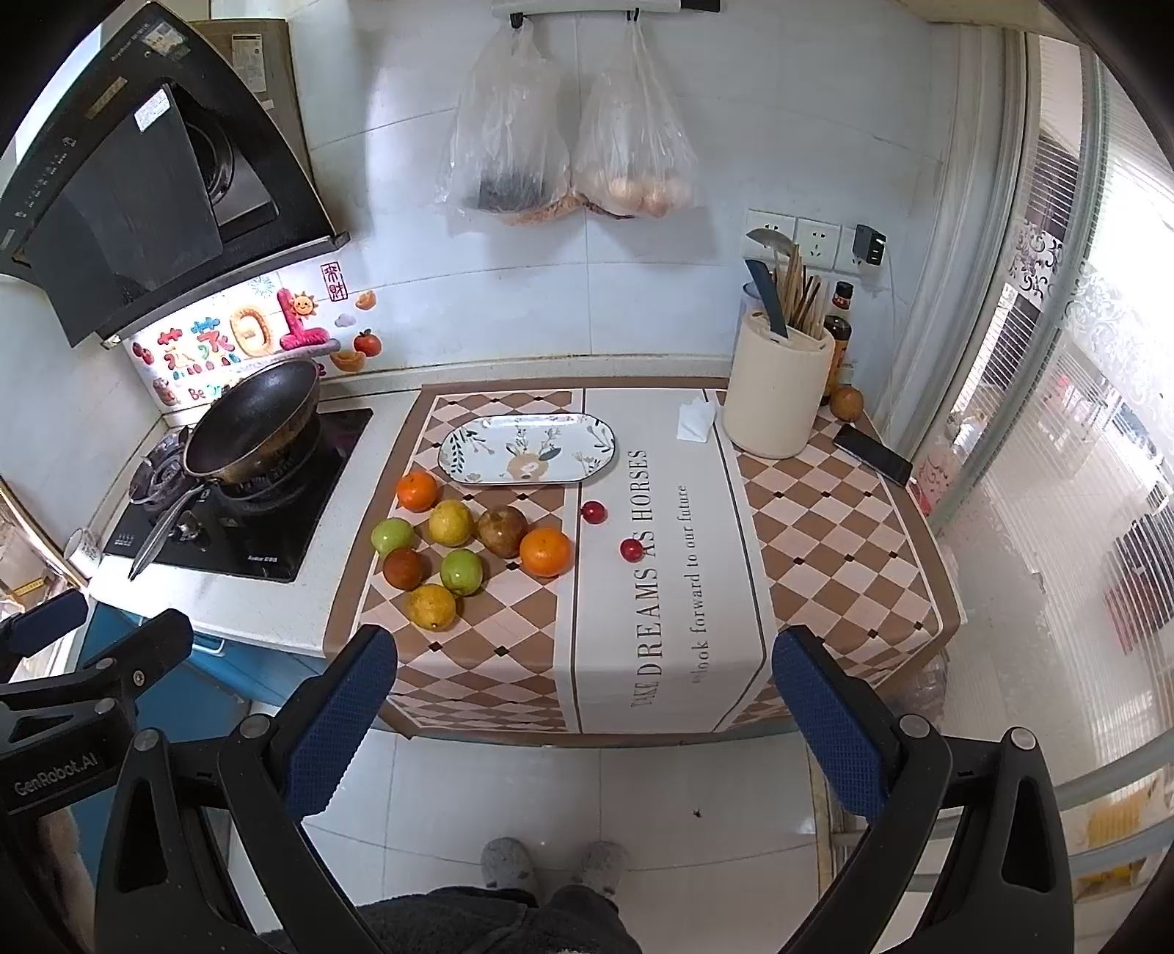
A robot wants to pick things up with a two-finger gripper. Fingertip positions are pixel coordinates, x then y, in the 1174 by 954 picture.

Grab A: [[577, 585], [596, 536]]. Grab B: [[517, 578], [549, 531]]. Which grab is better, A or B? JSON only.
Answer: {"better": "B", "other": "misses"}

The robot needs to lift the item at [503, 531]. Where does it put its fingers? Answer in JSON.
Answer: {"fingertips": [[507, 561], [531, 517]]}

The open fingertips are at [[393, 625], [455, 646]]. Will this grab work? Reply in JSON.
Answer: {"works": false, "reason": "slips"}

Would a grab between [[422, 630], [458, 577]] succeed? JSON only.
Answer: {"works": false, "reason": "blocked"}

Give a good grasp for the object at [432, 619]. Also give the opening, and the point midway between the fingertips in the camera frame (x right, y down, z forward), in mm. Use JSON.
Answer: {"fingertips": [[405, 604], [464, 627]], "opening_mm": 85, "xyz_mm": [-178, 140, 506]}

